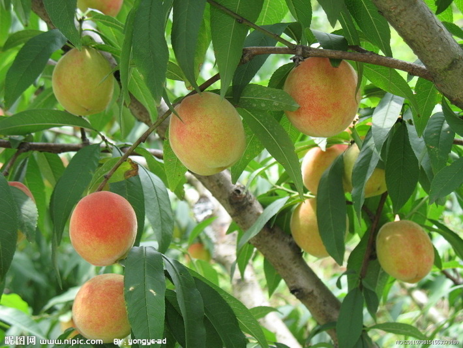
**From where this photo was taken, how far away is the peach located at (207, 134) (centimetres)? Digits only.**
60.1

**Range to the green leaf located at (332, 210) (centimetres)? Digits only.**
76.8

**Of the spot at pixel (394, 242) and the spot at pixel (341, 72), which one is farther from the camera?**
spot at pixel (394, 242)

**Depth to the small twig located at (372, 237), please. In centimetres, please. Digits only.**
84.8

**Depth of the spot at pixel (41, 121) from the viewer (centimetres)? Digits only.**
75.8

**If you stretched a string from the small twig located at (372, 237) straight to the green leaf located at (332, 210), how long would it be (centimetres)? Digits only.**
10.3

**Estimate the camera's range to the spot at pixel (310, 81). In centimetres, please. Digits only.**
61.5

